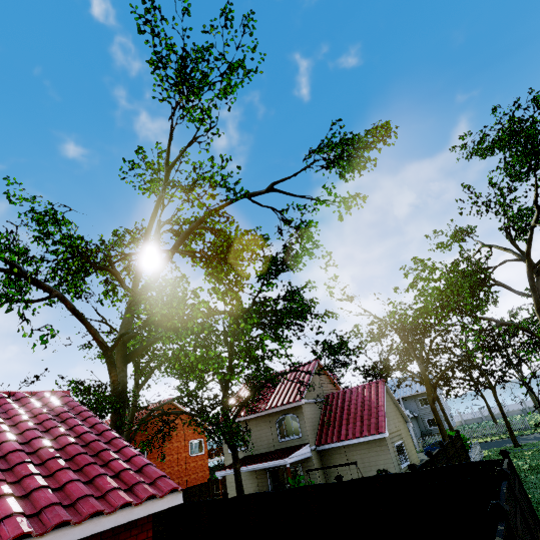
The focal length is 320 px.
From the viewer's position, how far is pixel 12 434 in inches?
305

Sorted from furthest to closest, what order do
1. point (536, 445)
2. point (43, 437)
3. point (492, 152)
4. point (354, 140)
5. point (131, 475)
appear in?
point (492, 152) > point (536, 445) > point (354, 140) > point (43, 437) > point (131, 475)

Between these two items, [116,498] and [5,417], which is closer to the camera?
[116,498]

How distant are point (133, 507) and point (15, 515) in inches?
74.7

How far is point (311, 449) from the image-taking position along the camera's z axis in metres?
22.8

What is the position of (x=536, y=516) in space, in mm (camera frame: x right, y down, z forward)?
(7852, 7211, 9608)

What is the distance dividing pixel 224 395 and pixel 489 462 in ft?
37.9

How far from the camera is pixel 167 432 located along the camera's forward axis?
105 feet

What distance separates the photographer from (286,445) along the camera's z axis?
23.9 meters

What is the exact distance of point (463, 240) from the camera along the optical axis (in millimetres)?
18725

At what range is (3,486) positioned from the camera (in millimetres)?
5859

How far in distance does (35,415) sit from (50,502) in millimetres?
4025

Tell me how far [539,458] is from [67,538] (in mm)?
27172

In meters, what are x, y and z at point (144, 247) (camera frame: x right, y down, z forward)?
(-7.52, -1.39, 19.51)

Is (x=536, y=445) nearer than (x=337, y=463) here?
No

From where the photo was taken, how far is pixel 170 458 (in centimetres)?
3182

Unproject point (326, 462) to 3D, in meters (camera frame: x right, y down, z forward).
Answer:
(3.97, 13.35, 23.01)

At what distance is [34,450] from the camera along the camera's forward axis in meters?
7.29

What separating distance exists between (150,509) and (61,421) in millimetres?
4060

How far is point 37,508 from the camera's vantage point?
18.5 ft

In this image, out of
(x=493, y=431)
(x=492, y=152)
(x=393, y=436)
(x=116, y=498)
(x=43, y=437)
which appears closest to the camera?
(x=116, y=498)

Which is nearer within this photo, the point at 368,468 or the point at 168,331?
the point at 168,331

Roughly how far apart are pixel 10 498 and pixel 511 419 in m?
61.3
